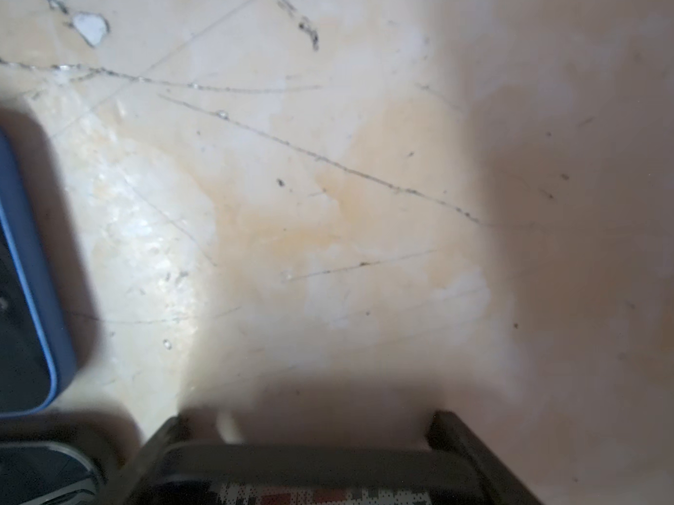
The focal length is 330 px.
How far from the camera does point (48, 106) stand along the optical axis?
0.231ft

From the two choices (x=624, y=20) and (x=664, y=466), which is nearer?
(x=624, y=20)

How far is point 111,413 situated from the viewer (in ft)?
0.296

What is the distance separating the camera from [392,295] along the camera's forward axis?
0.290 ft

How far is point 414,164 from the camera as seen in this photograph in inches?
3.18

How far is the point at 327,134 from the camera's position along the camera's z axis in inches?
3.04

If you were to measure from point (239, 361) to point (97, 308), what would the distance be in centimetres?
4.0

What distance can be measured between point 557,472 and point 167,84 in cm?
15.0

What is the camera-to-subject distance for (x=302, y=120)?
76 mm

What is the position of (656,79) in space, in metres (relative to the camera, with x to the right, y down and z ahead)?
(0.072, -0.037, 0.081)

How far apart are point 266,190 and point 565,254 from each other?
7.8 centimetres

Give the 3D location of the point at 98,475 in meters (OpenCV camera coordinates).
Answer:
(-0.066, 0.057, 0.084)

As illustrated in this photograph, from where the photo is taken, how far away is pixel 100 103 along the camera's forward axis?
71 mm

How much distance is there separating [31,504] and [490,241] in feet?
0.469

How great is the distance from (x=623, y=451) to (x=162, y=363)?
0.140 meters

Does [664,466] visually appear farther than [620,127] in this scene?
Yes

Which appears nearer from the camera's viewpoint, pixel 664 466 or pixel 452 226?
pixel 452 226

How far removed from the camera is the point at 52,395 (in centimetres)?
7.6

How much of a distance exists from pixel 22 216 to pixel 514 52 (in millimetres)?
117

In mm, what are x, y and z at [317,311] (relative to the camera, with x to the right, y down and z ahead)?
(-5, 15, 88)

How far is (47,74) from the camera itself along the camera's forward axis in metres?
0.069
